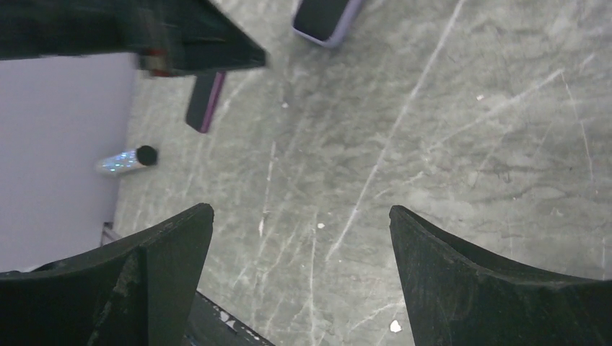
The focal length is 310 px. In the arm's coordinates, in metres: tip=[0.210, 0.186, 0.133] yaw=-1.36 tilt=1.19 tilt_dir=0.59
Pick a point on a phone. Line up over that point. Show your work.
Phone: pixel (324, 18)
Going straight down, the gripper lands at: (415, 216)
Offset right in the image ≈ -0.076 m
Offset up in the image ≈ 0.197 m
Image right, in the arm's axes = (cos(yaw), sin(yaw)) = (cos(-1.36), sin(-1.36)) = (0.209, -0.978)
Image up, in the arm's axes = (-sin(yaw), cos(yaw)) = (0.978, 0.209)
Move = offset right · image right + offset up · image up = -0.076 · (0.209, -0.978) + 0.197 · (0.978, 0.209) = (0.177, 0.116) m
New position = tip + move = (0.210, 0.186) + (0.177, 0.116) = (0.387, 0.302) m
Distance to move = √(0.177² + 0.116²) = 0.212 m
Lined up to begin with (within 0.02 m)? 0.212 ≥ 0.02, so no
